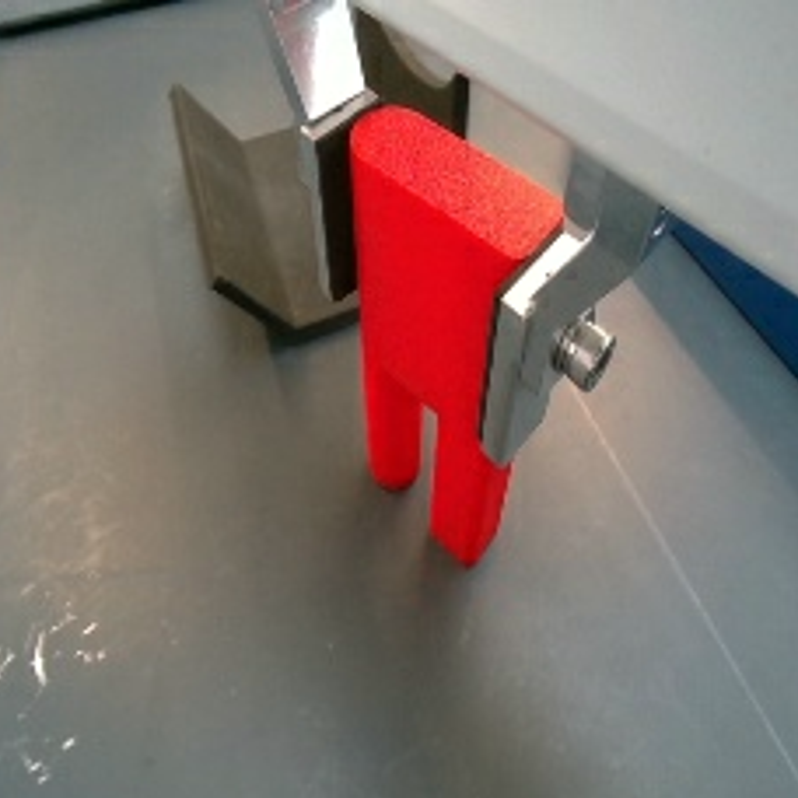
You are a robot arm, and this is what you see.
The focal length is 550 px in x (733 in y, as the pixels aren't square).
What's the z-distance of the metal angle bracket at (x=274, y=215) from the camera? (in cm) 27.0
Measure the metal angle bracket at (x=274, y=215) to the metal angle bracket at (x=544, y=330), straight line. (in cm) 19.6
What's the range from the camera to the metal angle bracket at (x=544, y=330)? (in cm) 11.0
